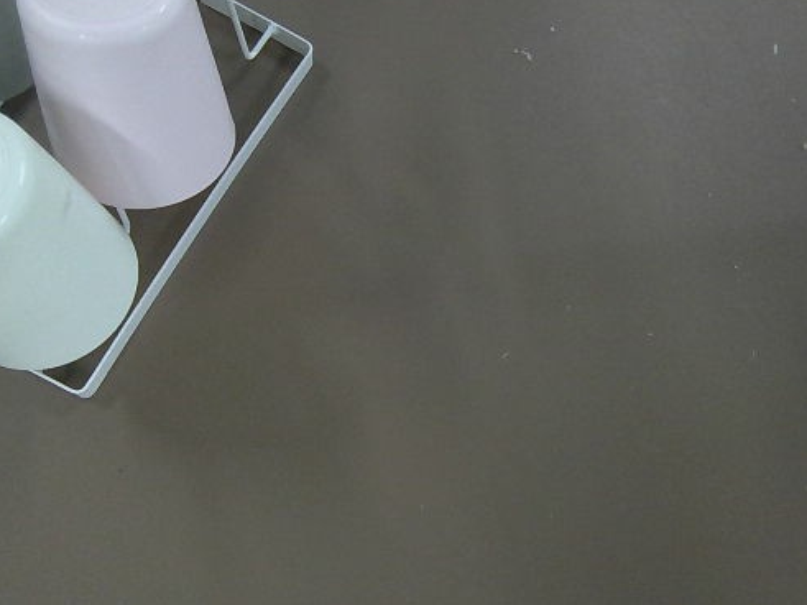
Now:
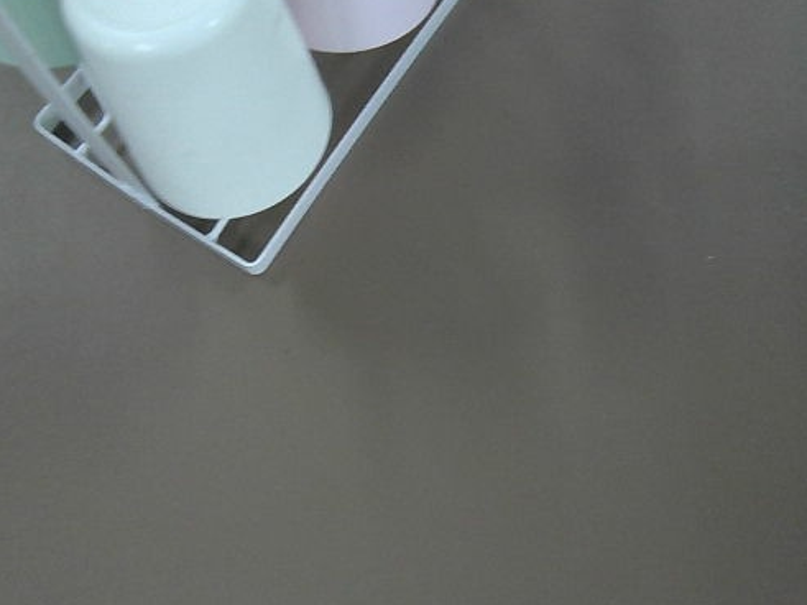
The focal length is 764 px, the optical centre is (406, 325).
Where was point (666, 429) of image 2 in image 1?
[469, 513]
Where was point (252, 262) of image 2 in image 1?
[79, 389]
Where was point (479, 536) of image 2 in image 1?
out of view
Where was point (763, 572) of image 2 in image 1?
out of view
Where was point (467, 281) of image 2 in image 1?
[287, 391]
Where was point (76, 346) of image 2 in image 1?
out of view
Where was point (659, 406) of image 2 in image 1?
[463, 493]
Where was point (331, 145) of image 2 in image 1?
[154, 270]
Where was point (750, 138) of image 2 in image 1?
[531, 246]
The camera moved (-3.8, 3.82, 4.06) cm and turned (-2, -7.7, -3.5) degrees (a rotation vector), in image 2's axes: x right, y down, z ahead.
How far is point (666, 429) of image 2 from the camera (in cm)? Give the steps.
Same point in image 1: (469, 513)
Lens distortion: small
Corrected for the turn = (469, 513) rotated by (2, 7.7, 3.5) degrees = (562, 495)
Parallax in x = 562 - 666 = -104 px
Pixels from centre = 562 - 406 = 156 px
Depth = (focal length · move right - pixels from centre · move ahead) / parallax = (764 · (-3.8) - 156 · 4.06) / (-104) = (-2903.2 - 633.36) / (-104) = -3536.56 / (-104) = 34.0 cm
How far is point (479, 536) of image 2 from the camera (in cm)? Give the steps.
Same point in image 1: out of view, so can't triangulate
Depth by eye ≈ 33.3 cm
